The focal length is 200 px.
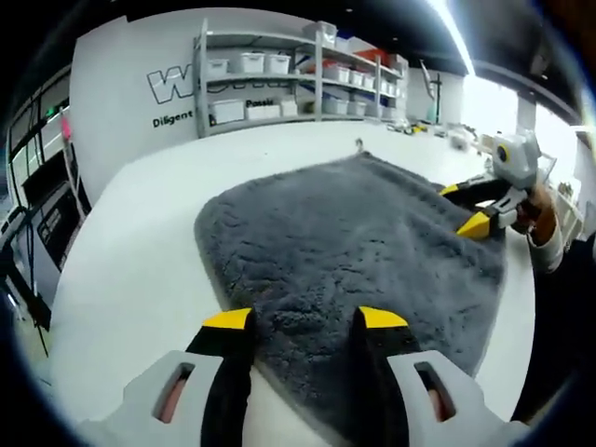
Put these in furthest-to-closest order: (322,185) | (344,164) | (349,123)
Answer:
1. (349,123)
2. (344,164)
3. (322,185)

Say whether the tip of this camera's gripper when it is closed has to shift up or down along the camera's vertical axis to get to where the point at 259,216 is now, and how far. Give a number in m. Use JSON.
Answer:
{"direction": "up", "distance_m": 0.056}

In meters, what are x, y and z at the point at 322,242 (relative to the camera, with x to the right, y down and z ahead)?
(0.019, 0.019, 0.177)

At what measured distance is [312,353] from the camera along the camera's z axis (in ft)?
0.303

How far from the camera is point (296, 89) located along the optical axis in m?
2.652

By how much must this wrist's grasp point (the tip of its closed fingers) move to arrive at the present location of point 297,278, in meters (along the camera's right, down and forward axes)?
(0.000, -0.008, 0.018)

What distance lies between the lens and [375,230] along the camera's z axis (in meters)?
0.190

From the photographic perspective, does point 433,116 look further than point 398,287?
Yes

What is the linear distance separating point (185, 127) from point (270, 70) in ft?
4.165

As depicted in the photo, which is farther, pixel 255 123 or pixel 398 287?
pixel 255 123

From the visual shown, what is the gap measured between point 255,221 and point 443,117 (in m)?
6.163

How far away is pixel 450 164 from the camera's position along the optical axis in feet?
1.664

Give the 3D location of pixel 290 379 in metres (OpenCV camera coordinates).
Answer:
(-0.006, 0.086, 0.082)

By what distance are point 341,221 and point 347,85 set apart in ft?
10.574

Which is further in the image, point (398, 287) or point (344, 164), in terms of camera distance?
point (344, 164)

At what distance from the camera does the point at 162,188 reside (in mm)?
329

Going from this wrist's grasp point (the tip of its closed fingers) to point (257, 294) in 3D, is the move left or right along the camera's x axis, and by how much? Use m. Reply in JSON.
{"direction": "left", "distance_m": 0.029}

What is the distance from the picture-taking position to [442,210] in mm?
215

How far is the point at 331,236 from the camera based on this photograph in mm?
185

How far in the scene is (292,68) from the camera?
7.862 ft

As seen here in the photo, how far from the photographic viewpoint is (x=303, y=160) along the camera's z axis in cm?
42.3

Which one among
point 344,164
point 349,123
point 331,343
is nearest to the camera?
point 331,343

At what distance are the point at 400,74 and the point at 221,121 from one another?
14.156ft

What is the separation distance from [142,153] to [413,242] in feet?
9.078

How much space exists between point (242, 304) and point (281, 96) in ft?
10.418

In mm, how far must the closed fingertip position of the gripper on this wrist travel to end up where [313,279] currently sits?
22

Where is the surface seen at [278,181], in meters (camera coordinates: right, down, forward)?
(-0.033, -0.059, 0.280)
